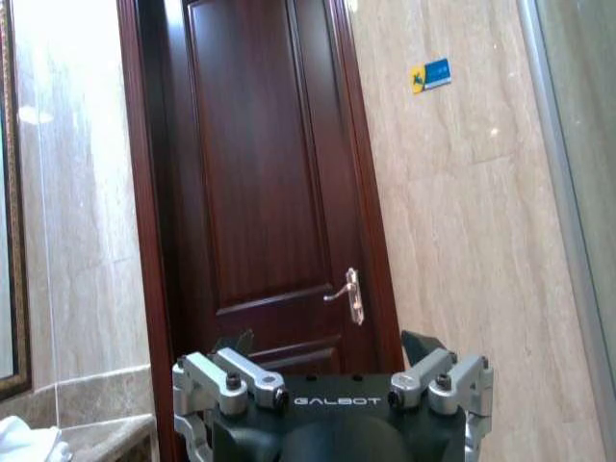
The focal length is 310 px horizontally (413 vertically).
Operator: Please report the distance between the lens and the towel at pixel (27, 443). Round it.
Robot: around 31 in
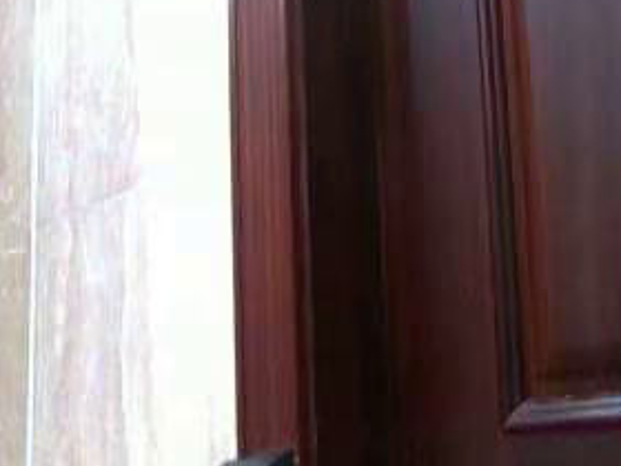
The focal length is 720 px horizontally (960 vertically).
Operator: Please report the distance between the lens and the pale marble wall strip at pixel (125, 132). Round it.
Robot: around 33 in
